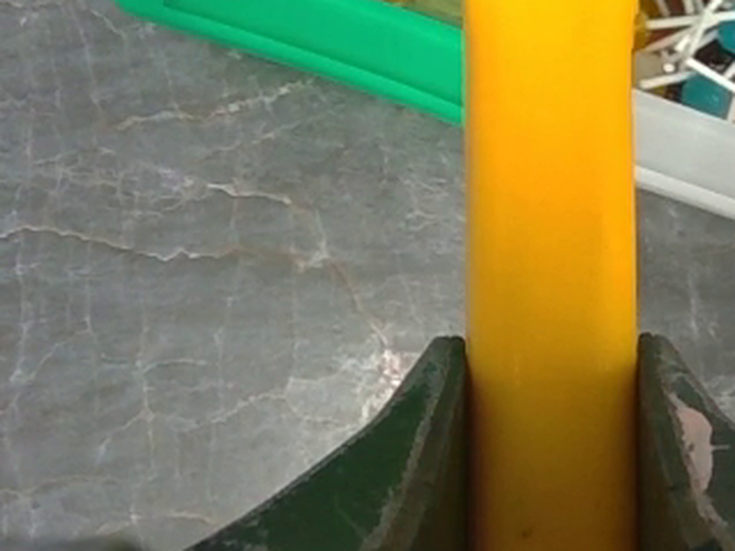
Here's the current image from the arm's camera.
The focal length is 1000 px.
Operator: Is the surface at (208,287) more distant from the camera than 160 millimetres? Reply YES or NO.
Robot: YES
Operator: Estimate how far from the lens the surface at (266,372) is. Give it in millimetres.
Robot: 311 millimetres
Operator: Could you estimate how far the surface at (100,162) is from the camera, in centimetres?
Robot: 32.4 centimetres
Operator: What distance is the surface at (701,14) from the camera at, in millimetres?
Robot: 271 millimetres
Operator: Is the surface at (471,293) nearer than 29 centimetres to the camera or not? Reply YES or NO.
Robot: YES
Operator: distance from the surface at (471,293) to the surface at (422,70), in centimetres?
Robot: 15.7 centimetres
